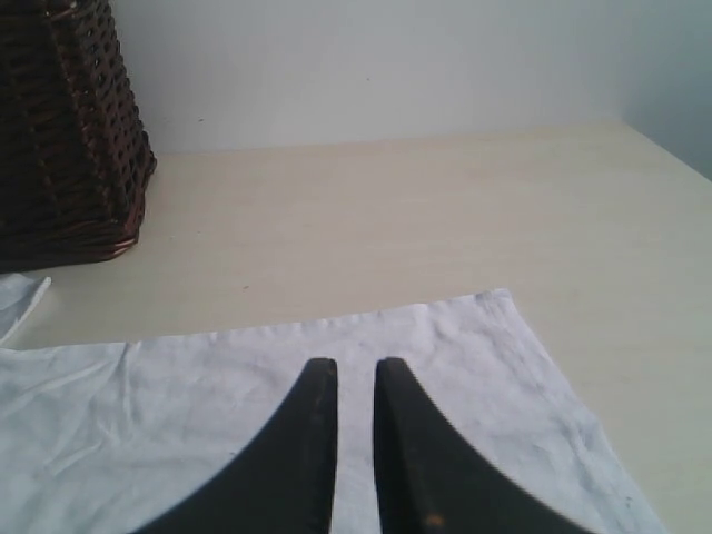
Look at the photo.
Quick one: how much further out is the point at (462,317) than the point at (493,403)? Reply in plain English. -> 0.068 meters behind.
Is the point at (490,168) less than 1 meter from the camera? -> Yes
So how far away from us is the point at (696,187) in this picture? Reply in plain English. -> About 0.563 meters.
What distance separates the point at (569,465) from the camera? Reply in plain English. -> Estimated at 0.302 meters.
